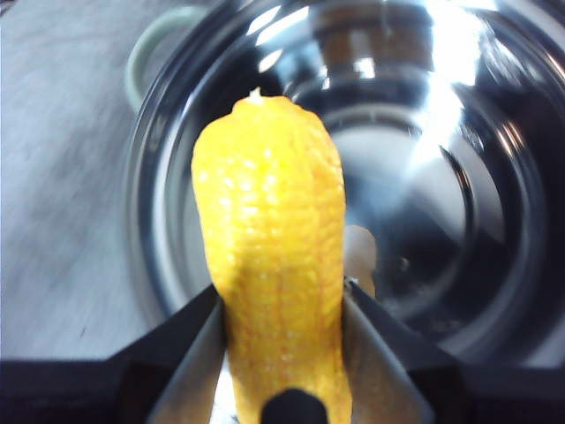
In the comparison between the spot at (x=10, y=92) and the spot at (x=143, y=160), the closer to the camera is the spot at (x=143, y=160).
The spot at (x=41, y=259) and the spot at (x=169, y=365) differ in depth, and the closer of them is the spot at (x=169, y=365).
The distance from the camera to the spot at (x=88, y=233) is 36.5 cm.
